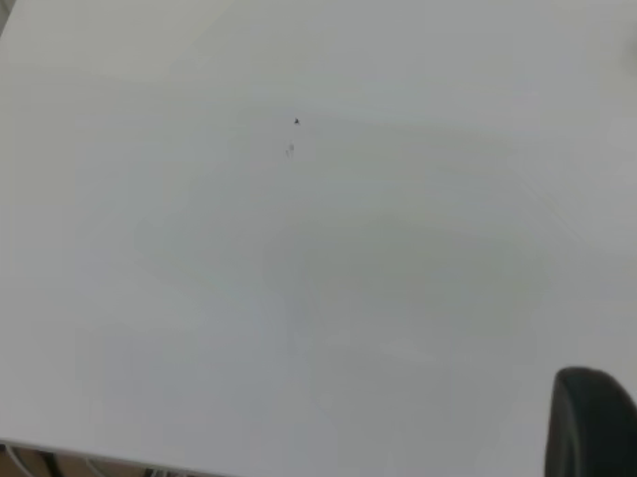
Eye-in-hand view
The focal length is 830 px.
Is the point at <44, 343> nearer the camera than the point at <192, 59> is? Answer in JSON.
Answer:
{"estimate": true}
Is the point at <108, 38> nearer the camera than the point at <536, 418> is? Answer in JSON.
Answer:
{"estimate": false}
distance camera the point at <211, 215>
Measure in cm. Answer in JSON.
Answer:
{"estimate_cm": 52.6}
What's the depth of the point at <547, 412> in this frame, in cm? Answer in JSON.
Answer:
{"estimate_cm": 46.0}
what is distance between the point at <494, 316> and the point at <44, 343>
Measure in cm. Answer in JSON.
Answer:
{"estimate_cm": 26.1}
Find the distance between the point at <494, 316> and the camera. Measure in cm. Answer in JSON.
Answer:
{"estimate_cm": 48.9}
